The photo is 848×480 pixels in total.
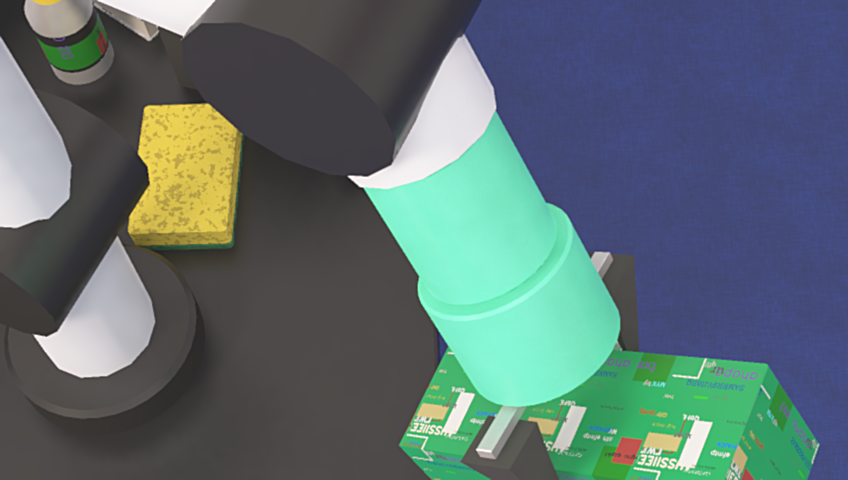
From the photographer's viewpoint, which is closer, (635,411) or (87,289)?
(635,411)

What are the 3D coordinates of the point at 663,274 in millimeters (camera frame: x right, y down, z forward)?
(277, 40, 1833)

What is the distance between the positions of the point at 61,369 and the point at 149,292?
76 mm

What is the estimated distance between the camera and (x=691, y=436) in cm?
74.9

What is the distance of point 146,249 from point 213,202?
0.187ft

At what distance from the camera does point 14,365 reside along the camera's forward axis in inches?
40.67

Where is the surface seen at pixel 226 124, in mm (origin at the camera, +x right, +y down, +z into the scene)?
(-140, -82, 1122)

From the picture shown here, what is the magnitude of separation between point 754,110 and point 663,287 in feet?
0.89

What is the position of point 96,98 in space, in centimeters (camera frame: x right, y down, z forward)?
(-24.3, -10.5, 117.8)

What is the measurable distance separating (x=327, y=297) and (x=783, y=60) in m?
1.06

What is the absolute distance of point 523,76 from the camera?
1990 millimetres

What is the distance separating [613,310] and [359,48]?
0.22 meters

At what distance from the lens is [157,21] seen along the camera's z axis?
2.122ft

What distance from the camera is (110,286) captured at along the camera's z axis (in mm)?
957

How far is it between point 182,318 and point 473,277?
1.233 ft

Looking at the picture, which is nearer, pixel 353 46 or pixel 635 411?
pixel 353 46

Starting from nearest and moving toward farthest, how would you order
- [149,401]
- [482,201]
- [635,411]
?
[482,201] → [635,411] → [149,401]

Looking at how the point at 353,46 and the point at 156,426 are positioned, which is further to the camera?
the point at 156,426

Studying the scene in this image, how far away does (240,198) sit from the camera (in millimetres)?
1122

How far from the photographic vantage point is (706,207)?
187.1cm

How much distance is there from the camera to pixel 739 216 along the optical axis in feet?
6.11

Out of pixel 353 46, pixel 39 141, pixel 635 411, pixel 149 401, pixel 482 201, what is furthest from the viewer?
pixel 149 401

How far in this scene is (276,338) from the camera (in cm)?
106.4
